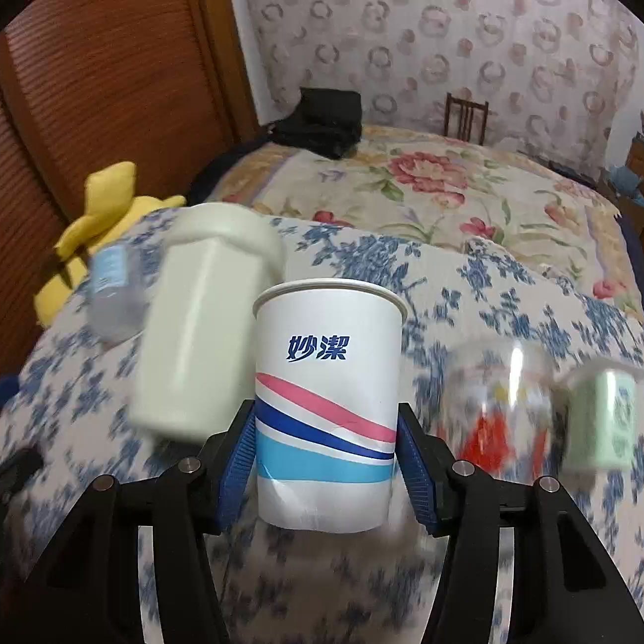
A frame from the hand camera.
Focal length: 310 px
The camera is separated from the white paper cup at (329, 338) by 9.9 cm.
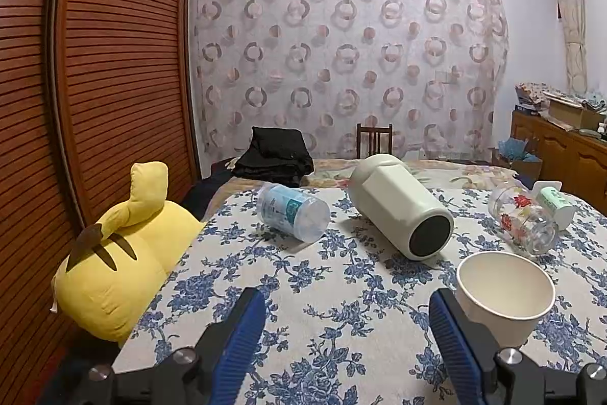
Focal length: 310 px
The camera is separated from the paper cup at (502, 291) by 20.1 cm.
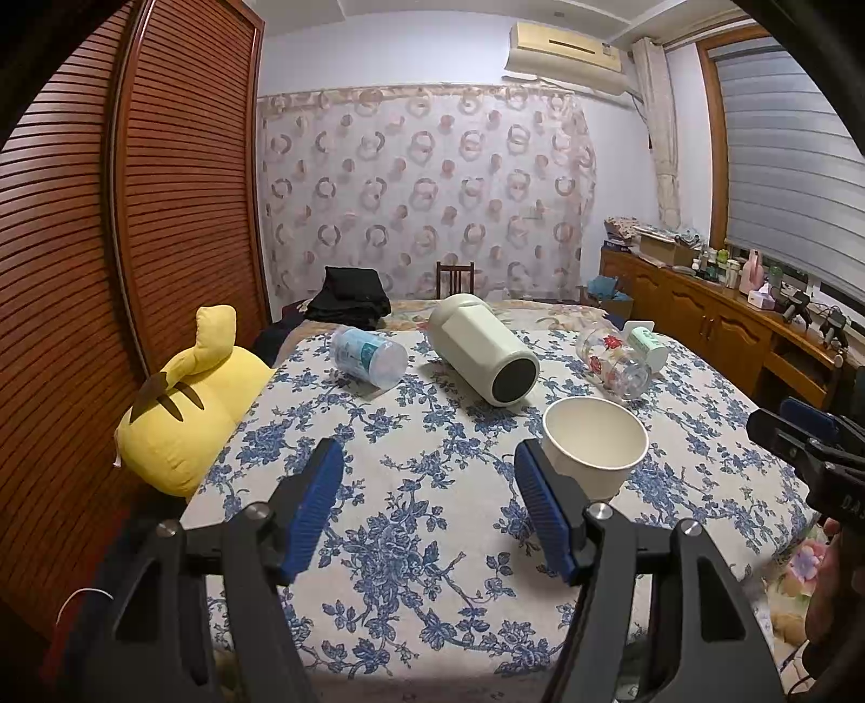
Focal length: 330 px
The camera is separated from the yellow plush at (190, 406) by 48.9 cm.
